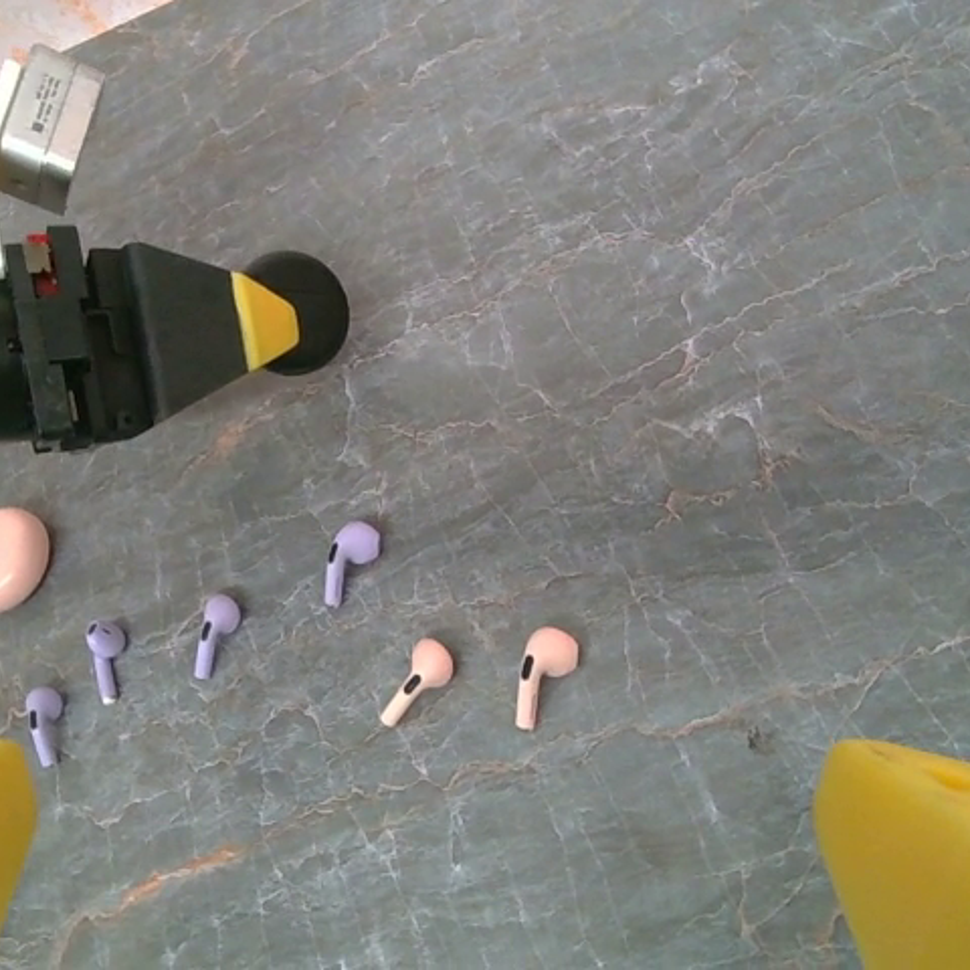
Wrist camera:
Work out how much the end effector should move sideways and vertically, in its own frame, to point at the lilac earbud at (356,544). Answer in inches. 0.9 inches left and 3.0 inches down
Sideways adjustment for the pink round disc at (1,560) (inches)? 7.4 inches left
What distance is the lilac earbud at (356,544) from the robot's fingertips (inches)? 7.8 inches
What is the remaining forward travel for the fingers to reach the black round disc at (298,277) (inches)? 9.6 inches
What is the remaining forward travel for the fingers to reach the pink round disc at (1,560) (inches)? 9.1 inches
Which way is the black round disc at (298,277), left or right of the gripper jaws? left
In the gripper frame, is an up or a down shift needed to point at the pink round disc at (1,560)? down
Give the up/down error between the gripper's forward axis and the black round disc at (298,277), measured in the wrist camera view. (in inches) 0.3 inches up
